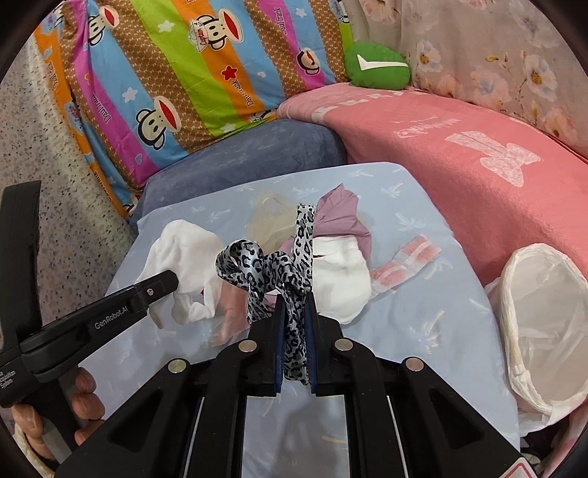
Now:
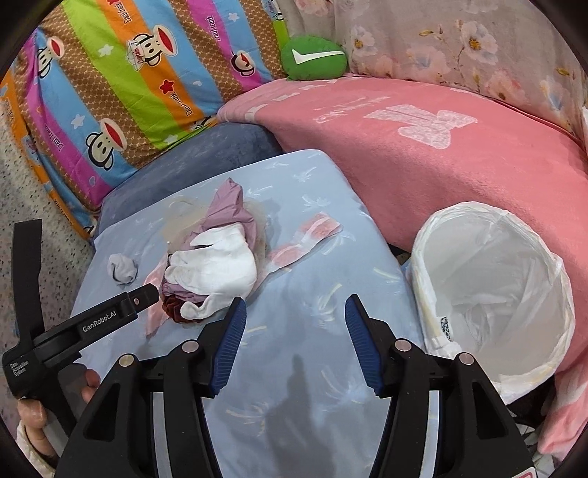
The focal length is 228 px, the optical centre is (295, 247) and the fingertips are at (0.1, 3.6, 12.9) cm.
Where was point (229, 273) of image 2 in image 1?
[344, 290]
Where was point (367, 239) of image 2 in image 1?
[462, 269]
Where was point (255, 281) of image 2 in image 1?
[367, 301]
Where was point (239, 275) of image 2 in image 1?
[356, 294]
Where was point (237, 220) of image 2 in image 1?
[351, 232]
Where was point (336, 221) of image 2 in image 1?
[438, 247]
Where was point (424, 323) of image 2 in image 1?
[509, 353]
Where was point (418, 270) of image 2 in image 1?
[507, 304]
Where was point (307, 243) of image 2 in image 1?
[412, 266]
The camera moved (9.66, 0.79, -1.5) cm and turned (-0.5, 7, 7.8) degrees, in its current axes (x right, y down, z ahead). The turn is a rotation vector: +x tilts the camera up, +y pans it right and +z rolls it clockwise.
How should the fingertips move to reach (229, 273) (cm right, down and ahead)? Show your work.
In image 1: (344, 290)
Lens distortion: small
With the camera's turn undone = (344, 290) rotated by (0.5, -7, -7.8) degrees = (321, 282)
Parallax in x = 321 − 229 = 92 px
Pixels from centre = 321 − 295 = 26 px
Depth = (focal length × move right − pixels from centre × move ahead) ÷ parallax = (228 × 9.66 − 26 × (-1.5)) ÷ 92 = (2202.48 − (-39)) ÷ 92 = 2241.48 ÷ 92 = 24.4 cm
Right of the camera ≈ -7.3 cm
Down from the camera ≈ 2.9 cm
From the fingertips = (right, down, depth) − fingertips = (-7.3, 2.9, 24.4) − (0.1, 3.6, 12.9) = (-7.4, -0.7, 11.5) cm
If I closed now, would that point be between the fingertips? no
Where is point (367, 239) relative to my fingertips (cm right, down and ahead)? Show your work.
In image 1: (462, 269)
Lens distortion: too large to triangulate
Depth by eye ≈ 27.5 cm
Right of the camera ≈ 9.0 cm
Down from the camera ≈ -1.0 cm
From the fingertips = (right, down, depth) − fingertips = (9.0, -1.0, 27.5) − (0.1, 3.6, 12.9) = (8.9, -4.6, 14.6) cm
If I closed now, would that point be between the fingertips? no
